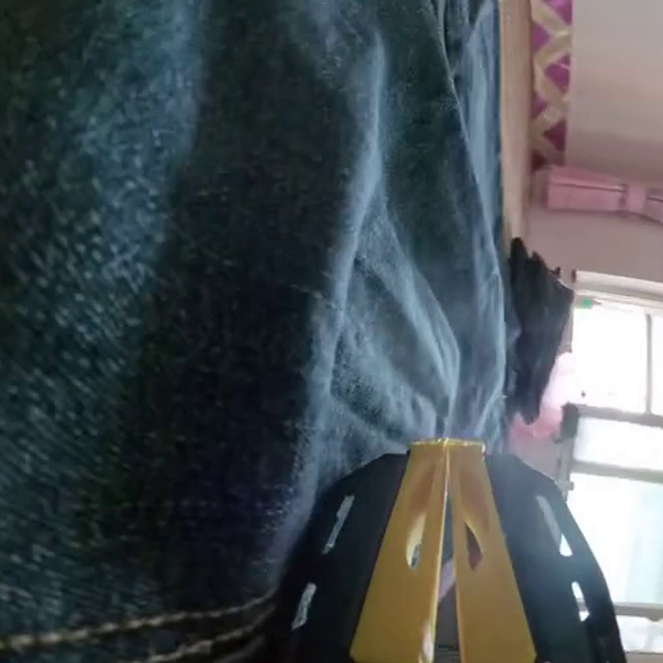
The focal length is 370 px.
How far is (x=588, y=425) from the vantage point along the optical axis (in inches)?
67.07

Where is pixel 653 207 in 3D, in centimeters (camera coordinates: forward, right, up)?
(173.7, 186.4, 94.5)

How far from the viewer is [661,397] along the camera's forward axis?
1.570 m

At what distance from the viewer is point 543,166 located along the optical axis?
227.5cm

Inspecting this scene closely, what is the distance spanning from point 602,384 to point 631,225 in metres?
1.098

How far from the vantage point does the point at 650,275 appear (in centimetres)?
172.3

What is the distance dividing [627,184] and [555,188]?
0.471 meters

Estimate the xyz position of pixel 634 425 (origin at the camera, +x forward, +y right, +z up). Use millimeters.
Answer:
(1581, 1694, -450)

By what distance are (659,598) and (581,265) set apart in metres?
2.110

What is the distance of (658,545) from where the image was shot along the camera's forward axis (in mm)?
1255

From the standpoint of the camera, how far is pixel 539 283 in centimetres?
91.6

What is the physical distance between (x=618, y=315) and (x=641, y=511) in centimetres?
123.9

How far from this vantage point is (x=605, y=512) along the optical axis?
1487 millimetres

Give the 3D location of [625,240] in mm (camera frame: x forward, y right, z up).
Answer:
(1870, 1747, 708)

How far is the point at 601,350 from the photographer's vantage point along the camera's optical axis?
72.74 inches

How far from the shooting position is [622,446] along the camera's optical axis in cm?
157.7
